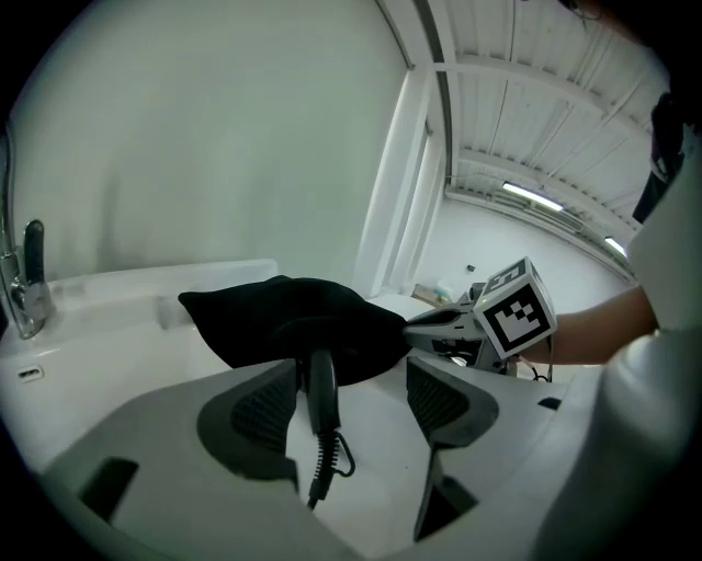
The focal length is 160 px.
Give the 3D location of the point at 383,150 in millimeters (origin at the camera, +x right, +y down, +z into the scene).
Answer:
(235, -921, 995)

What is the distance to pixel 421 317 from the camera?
0.803 feet

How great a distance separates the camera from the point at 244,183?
15.34 inches

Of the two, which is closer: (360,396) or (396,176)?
(360,396)

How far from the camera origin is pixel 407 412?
15.8 cm

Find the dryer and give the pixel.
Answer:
[319,390]

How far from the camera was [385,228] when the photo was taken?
1102mm

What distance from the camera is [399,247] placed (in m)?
2.049

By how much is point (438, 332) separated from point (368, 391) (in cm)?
11.4

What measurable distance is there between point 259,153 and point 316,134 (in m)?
0.271

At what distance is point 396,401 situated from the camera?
0.172 meters

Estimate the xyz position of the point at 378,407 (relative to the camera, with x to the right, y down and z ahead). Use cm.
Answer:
(3.3, 14.5, 16.1)

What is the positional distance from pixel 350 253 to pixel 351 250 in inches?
0.94

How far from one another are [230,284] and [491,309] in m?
0.442

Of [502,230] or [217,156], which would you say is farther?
[502,230]

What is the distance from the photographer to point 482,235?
10.683 ft

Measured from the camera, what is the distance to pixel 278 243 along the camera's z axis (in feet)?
1.908

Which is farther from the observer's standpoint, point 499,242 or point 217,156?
point 499,242
